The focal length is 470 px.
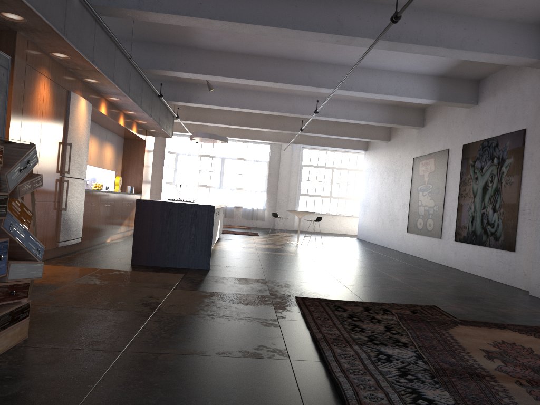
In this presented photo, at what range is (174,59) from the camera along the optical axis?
9.08 m

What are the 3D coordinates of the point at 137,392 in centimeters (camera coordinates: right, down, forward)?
(-80, 94, 245)

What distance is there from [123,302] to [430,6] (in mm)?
5513

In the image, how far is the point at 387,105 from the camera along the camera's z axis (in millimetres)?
12505

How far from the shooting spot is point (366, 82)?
9.47 metres

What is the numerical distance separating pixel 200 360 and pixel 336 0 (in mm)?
5359

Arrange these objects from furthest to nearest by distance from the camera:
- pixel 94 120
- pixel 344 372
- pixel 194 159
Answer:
pixel 194 159
pixel 94 120
pixel 344 372

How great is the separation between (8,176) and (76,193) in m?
4.82

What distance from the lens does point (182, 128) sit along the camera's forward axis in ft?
57.7

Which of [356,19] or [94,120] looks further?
[94,120]

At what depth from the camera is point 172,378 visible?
2.67 metres

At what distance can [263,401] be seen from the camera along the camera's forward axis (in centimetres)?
247

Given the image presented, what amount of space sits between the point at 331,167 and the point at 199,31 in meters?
13.6

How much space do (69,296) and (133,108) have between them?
5.67m

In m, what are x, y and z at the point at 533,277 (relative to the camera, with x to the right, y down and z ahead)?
(3.69, 0.98, 7.07)

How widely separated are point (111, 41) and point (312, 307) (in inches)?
198

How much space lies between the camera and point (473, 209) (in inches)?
374

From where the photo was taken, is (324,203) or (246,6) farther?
(324,203)

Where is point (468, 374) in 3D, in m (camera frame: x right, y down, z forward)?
(1.18, 1.06, 3.07)

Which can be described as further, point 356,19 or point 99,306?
point 356,19

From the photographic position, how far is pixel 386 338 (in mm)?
3869

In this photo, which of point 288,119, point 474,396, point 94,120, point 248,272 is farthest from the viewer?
point 288,119

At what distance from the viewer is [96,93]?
800 cm
